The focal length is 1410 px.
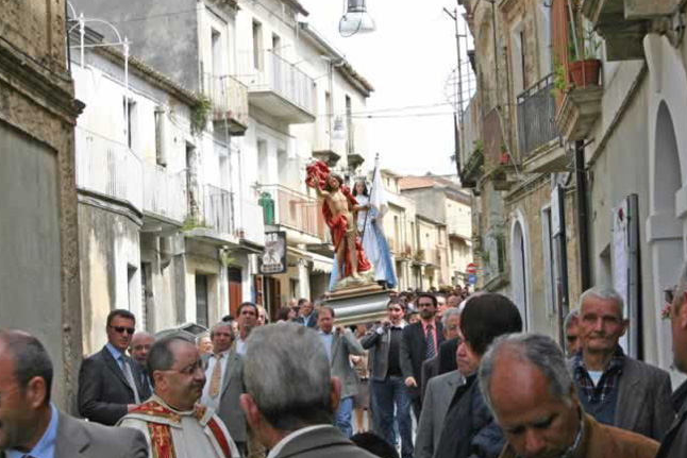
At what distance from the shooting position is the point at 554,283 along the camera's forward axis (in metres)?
22.8

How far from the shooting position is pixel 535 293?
25.7 m

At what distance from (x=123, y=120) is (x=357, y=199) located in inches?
398

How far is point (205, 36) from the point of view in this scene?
36565 mm

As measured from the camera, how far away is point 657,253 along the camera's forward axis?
1151 cm

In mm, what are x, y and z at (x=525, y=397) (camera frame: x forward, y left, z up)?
(3983, -514, -476)

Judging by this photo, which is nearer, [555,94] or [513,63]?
[555,94]

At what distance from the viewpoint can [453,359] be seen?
10251mm

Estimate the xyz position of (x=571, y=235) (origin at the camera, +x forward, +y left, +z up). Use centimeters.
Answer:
(2160, -348, -10)

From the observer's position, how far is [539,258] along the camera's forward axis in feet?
83.6

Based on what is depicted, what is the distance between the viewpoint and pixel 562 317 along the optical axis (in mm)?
20626

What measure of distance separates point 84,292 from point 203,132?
34.9ft

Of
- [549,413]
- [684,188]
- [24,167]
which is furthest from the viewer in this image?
[24,167]

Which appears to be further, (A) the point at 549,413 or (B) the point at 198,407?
(B) the point at 198,407

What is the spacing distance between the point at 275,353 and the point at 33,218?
11571 mm

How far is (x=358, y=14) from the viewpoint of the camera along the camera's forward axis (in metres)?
25.0

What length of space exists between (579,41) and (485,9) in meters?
14.7

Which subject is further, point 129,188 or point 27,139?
point 129,188

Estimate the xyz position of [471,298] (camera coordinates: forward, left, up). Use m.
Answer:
(6.01, -0.54, -0.29)

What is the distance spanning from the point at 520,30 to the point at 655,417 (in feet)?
65.5

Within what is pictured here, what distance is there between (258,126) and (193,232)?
8119 millimetres

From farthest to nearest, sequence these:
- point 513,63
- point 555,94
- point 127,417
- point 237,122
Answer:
point 237,122
point 513,63
point 555,94
point 127,417

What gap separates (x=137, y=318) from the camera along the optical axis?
30.3 metres
